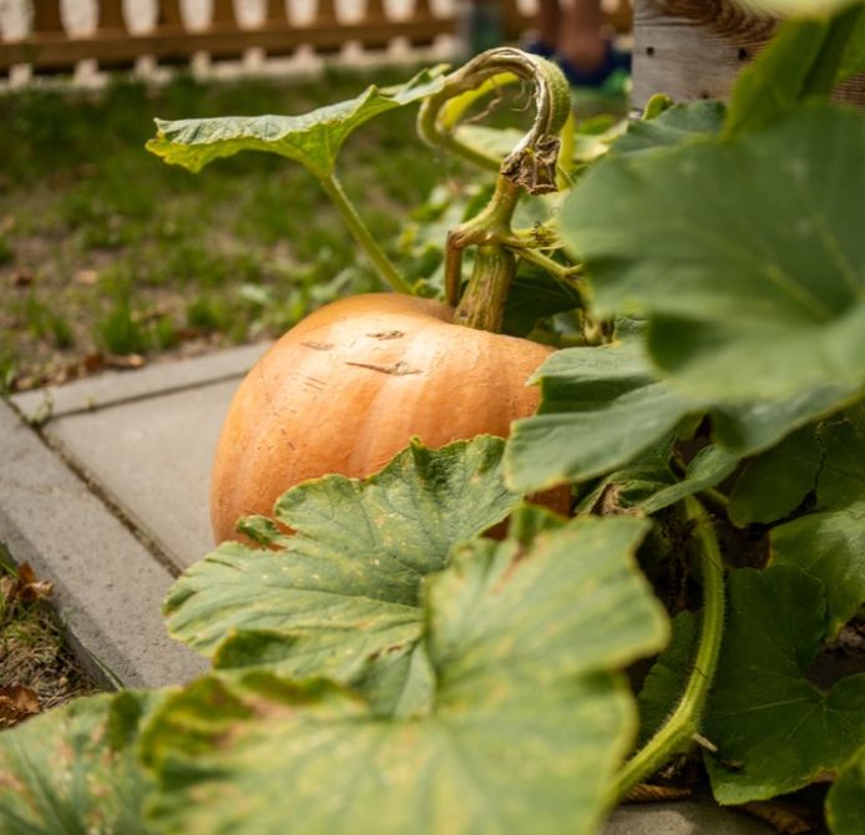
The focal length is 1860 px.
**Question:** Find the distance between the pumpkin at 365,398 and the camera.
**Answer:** roughly 157 centimetres

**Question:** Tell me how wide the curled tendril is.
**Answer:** roughly 12 centimetres

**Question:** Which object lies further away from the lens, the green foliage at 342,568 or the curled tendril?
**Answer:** the curled tendril

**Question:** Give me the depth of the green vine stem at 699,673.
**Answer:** roughly 142 centimetres

